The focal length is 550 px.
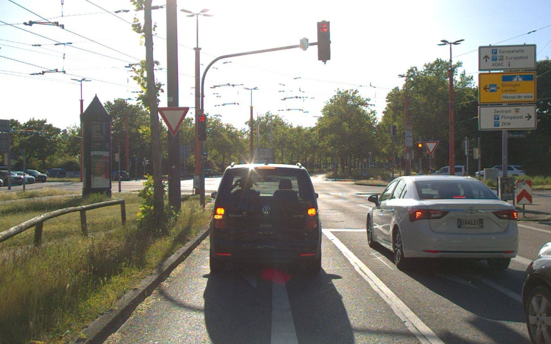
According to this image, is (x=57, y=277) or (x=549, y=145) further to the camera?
(x=549, y=145)

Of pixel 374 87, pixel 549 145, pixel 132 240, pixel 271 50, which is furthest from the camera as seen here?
pixel 549 145

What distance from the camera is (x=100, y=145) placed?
29.8m

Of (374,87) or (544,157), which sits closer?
(374,87)

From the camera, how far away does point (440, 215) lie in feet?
26.9

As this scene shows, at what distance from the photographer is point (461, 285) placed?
7625 millimetres

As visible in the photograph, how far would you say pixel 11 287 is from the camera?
5.21m

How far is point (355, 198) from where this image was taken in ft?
111

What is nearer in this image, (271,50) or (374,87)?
(271,50)

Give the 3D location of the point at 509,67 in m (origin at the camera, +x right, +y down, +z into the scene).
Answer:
(9.40, -3.99, 22.35)

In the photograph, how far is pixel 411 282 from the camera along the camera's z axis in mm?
7830

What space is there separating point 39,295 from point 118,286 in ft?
3.37

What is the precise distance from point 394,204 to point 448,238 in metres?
1.54

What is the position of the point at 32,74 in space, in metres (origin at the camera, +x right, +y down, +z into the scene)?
(-9.75, -3.70, 22.12)

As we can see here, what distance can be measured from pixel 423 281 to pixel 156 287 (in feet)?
12.3

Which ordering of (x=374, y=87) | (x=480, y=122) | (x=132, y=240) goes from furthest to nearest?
1. (x=374, y=87)
2. (x=480, y=122)
3. (x=132, y=240)

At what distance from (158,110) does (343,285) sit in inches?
254

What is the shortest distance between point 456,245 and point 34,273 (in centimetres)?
566

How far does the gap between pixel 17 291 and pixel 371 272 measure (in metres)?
5.04

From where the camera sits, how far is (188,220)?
1369 centimetres

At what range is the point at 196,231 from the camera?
494 inches

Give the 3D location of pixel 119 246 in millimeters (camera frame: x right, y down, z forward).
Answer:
(-2593, 1187, 9226)

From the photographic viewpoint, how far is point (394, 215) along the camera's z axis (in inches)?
375
